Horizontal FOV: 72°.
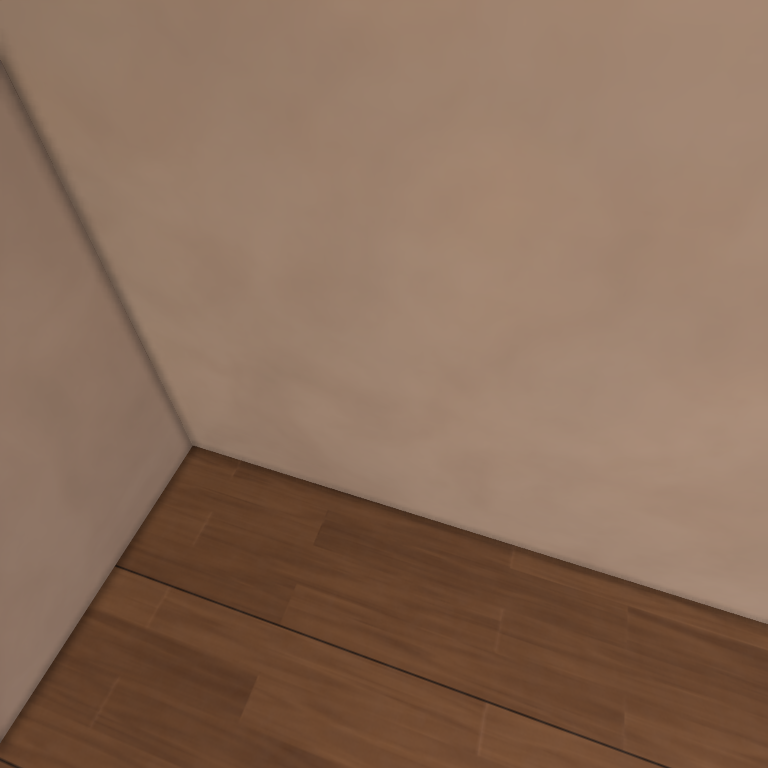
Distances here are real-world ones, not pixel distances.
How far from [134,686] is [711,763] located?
1571 millimetres

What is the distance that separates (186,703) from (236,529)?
0.50m

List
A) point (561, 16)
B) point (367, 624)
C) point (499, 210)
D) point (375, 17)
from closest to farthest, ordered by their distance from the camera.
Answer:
point (561, 16) < point (375, 17) < point (499, 210) < point (367, 624)

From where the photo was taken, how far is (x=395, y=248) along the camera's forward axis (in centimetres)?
97.0

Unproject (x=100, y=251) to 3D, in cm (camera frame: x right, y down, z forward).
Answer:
(-67.6, -31.6, 124.9)

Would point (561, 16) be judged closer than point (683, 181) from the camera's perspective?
Yes

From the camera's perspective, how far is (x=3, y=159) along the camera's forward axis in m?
0.98

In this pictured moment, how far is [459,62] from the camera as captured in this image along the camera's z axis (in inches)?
27.67

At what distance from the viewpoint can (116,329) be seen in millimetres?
1390

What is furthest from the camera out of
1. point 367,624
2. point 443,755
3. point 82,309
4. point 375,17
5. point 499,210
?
point 367,624

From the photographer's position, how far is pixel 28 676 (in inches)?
55.53

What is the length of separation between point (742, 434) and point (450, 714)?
3.422 ft

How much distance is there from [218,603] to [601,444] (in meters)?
1.21

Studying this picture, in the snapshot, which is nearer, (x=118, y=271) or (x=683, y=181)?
(x=683, y=181)

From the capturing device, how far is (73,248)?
1187 millimetres

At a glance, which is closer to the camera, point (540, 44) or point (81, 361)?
point (540, 44)

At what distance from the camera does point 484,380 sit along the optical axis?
1.17 metres

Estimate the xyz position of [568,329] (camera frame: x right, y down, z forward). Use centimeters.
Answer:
(34.7, -10.3, 98.6)

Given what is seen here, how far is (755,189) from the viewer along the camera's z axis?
0.71m

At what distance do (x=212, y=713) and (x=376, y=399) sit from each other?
96.9 cm

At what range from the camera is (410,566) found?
1686 mm

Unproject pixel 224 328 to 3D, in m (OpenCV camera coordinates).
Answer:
(-0.404, -0.141, 1.327)

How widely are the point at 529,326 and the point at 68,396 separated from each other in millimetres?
1102
